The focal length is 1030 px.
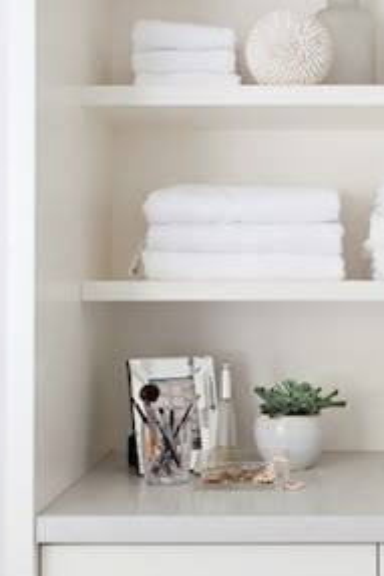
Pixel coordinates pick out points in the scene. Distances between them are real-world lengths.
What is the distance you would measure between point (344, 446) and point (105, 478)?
0.55 metres

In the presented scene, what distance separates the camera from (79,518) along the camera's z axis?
1606 mm

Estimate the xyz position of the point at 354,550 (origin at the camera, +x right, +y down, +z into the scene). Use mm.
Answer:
(252, 409, 1564)

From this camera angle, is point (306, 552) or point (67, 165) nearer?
point (306, 552)

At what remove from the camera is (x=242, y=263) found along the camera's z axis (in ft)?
6.45

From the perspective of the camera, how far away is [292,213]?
6.45 ft

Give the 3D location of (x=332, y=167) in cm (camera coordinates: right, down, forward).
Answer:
(30, -26, 224)

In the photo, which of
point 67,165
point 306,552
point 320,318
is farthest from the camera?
point 320,318

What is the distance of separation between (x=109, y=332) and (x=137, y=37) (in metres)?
0.60

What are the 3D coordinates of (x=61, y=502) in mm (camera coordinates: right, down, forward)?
(-217, 358, 1720)

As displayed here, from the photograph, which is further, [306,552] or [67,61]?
[67,61]

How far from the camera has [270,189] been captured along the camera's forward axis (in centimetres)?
199

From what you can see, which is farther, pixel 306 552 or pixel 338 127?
pixel 338 127

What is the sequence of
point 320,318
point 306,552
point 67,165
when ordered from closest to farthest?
point 306,552, point 67,165, point 320,318

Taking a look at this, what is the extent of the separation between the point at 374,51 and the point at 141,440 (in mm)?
970

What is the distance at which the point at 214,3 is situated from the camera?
2288 mm

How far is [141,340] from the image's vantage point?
226 cm

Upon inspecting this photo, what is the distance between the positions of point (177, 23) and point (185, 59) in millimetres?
227

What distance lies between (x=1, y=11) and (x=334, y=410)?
1.05 m

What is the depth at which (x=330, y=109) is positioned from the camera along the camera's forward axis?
2.01m

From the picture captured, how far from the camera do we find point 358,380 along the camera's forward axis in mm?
2201

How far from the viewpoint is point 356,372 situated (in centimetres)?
220

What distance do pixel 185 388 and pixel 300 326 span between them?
324mm
